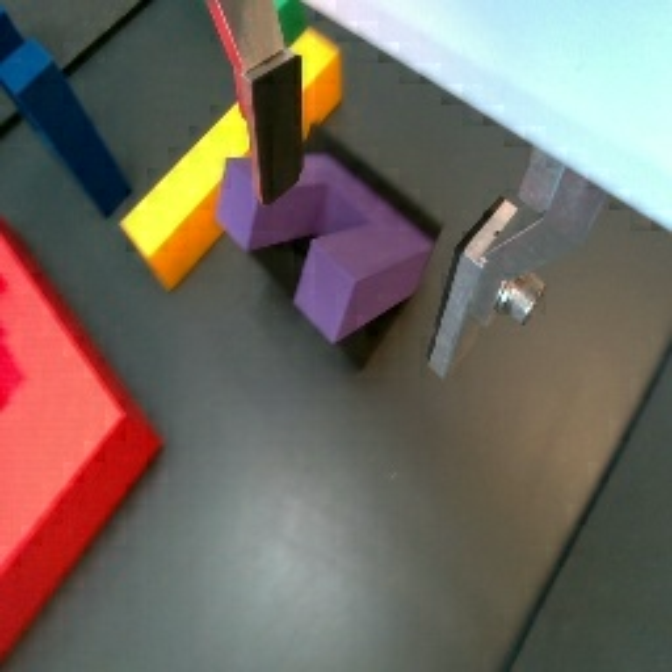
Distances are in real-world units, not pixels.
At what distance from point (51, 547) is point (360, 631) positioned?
0.185 meters

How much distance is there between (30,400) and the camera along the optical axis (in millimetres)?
247

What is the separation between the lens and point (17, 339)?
26.2 centimetres

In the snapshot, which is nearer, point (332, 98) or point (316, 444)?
point (316, 444)

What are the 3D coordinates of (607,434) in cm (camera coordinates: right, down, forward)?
(17.6, 4.5, 25.7)

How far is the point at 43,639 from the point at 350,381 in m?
0.228

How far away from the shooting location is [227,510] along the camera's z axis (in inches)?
10.51

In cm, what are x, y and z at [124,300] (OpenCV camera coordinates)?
(-16.3, -2.3, 32.8)

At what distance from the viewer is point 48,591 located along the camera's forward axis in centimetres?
25.6

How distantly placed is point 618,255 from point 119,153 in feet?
1.387

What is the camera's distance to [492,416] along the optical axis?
0.268 meters

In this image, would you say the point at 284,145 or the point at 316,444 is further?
the point at 316,444

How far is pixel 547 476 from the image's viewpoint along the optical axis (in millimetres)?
253

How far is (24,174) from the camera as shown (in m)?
0.385

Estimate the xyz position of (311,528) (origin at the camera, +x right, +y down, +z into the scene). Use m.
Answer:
(-0.011, 0.090, 0.258)

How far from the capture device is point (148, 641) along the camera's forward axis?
0.247m

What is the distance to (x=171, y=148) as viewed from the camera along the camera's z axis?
1.233 ft

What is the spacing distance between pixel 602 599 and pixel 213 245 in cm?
30.9

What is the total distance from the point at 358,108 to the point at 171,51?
20.7cm

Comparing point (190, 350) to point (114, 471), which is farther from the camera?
point (190, 350)

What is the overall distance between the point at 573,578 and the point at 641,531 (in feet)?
0.128

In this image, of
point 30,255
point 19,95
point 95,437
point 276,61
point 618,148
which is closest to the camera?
point 618,148

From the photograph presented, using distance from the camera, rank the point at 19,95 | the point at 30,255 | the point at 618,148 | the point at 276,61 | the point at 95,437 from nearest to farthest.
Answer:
the point at 618,148
the point at 276,61
the point at 95,437
the point at 19,95
the point at 30,255
